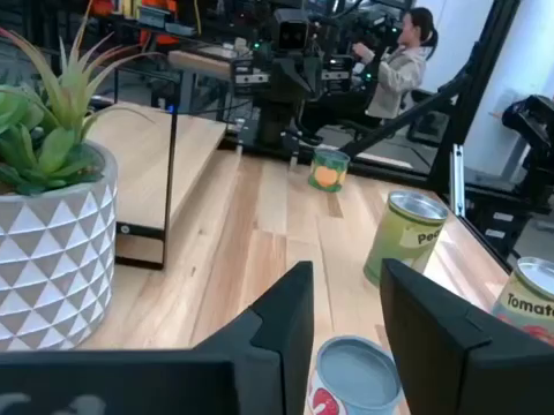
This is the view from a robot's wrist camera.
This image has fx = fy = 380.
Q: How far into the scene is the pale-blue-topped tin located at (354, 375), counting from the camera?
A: about 27.0 centimeters
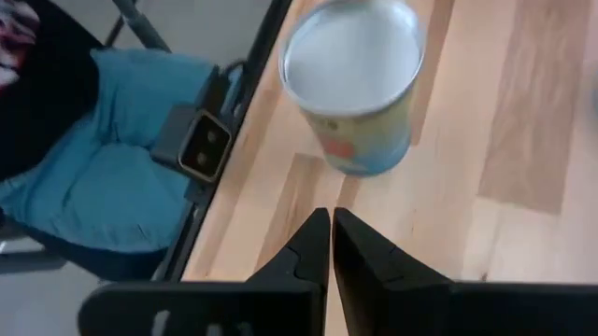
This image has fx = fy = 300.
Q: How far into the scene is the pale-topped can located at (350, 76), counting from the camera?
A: about 13.7 centimeters
